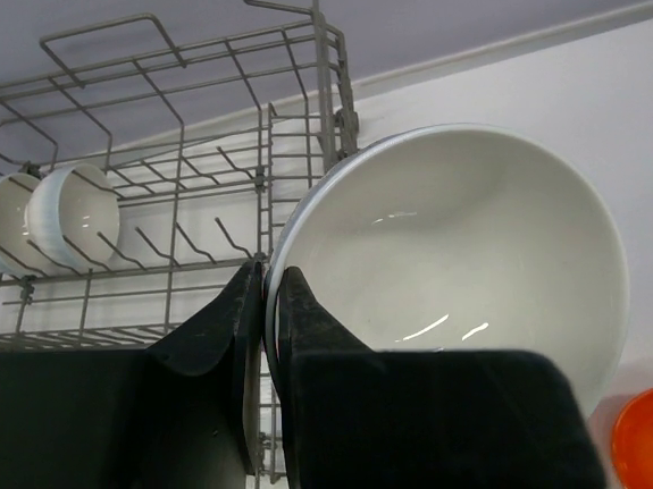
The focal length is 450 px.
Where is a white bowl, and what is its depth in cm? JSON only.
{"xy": [454, 236], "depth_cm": 17.7}
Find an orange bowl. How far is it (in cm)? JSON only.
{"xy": [631, 444], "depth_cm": 37.1}
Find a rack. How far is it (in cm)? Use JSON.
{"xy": [252, 168], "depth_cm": 54.0}
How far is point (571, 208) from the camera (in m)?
0.145
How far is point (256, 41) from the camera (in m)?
0.482
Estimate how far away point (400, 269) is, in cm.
18.3
